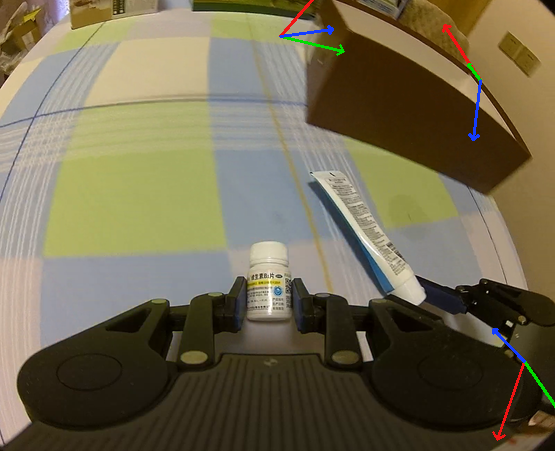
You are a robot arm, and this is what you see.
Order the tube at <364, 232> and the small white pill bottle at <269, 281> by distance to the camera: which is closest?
The small white pill bottle
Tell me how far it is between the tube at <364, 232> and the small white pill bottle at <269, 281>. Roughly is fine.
10 cm
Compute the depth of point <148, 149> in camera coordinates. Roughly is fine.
21 cm
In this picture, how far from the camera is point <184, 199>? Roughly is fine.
19 cm
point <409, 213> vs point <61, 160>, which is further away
Point <409, 213>
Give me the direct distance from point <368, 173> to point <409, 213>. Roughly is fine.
6 cm
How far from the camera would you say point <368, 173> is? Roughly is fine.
26 cm
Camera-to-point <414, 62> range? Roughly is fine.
18 cm
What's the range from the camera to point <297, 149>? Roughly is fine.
25 cm
